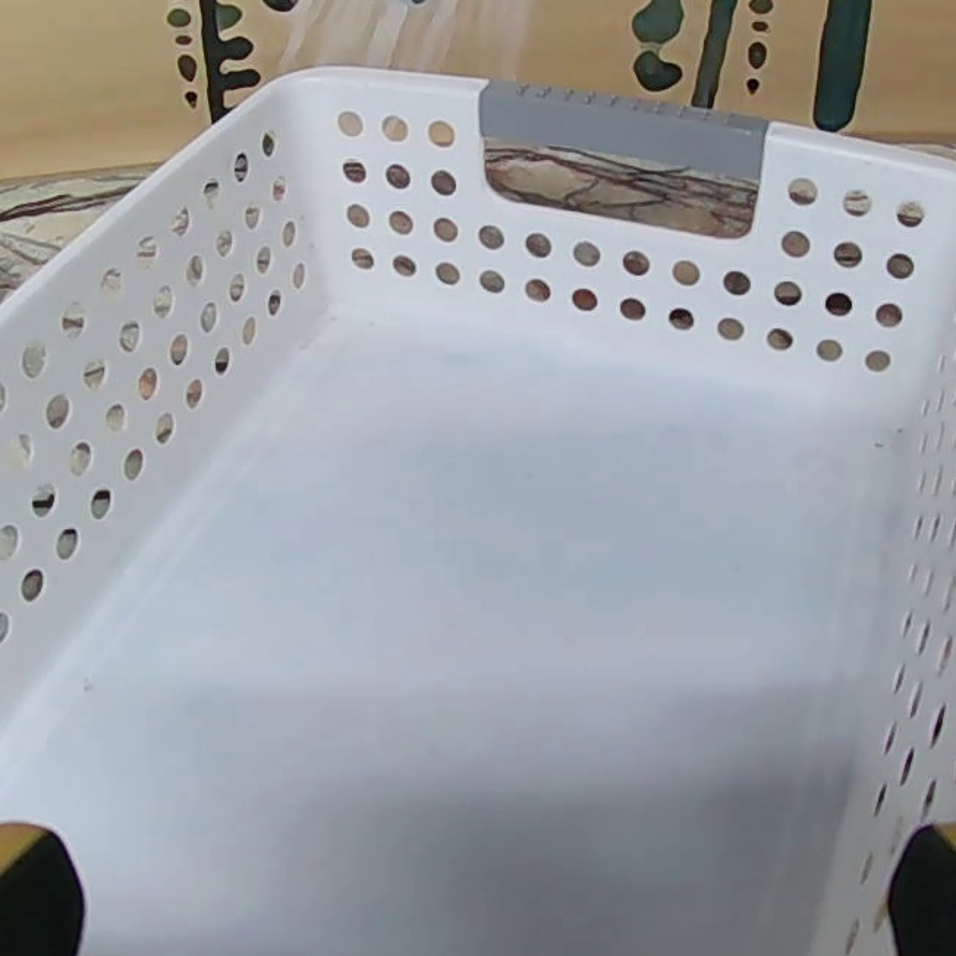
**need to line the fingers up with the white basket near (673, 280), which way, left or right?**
right

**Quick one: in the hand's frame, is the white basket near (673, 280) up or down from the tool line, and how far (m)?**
0.022 down

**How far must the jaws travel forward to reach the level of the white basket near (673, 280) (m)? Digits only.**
0.183

